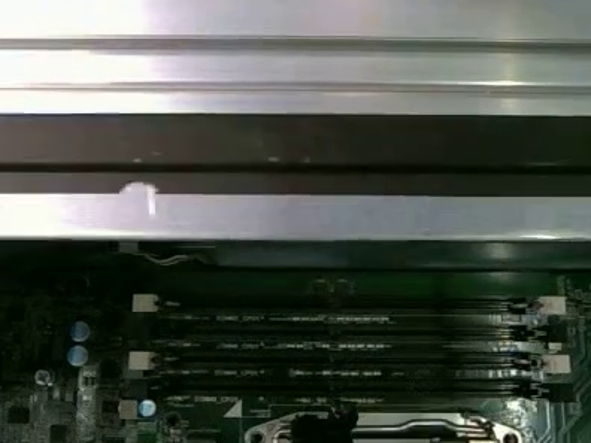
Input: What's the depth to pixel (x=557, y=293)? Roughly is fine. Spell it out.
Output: Two hundred thirty-five millimetres
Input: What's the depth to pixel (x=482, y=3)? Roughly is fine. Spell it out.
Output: Two hundred eighty-two millimetres
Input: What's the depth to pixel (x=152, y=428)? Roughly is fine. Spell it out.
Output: Two hundred twenty-four millimetres
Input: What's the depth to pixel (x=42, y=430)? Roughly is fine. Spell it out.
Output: Two hundred twenty-four millimetres
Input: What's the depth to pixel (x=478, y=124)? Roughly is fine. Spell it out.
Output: Eighty-seven millimetres
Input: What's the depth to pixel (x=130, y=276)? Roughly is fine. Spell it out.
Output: Two hundred thirty-four millimetres
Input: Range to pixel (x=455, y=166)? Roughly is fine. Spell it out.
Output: Eighty-six millimetres
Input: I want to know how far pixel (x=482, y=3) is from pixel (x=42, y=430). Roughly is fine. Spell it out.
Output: Two hundred sixty-nine millimetres
